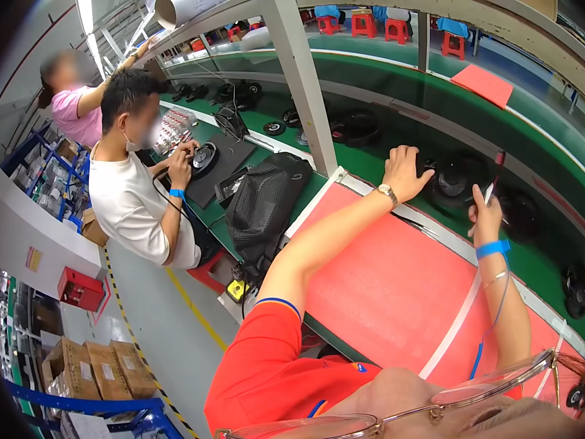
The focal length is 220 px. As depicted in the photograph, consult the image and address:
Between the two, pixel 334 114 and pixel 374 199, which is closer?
pixel 374 199

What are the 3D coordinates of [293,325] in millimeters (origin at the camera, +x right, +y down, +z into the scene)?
(0, 136, 267)

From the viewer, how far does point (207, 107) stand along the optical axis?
1053 mm

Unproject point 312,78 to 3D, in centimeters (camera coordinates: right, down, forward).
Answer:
(3.0, -24.3, 33.0)

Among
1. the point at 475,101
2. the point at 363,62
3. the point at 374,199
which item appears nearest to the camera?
the point at 374,199

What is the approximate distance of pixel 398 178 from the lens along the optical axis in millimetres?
385

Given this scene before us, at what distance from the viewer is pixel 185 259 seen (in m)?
0.791

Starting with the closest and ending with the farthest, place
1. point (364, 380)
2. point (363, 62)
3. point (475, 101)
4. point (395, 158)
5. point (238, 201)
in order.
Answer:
point (364, 380), point (395, 158), point (238, 201), point (475, 101), point (363, 62)

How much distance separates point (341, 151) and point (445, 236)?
346mm

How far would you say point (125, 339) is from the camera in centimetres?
132.3

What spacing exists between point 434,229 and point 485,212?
13.1 cm

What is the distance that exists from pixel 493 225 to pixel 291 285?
14.54 inches

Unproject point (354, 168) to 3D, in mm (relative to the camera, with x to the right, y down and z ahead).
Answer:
(156, -130, 547)

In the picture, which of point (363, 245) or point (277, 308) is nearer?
point (277, 308)

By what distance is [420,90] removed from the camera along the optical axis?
0.784 metres

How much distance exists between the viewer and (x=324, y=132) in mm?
445

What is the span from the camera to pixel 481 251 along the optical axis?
28.9cm

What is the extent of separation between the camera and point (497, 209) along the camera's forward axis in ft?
0.927

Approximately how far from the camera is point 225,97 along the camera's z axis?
972 mm

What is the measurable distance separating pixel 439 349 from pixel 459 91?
937mm

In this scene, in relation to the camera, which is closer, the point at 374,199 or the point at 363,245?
the point at 374,199

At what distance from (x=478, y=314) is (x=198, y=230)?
878mm

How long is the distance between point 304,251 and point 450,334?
321 millimetres
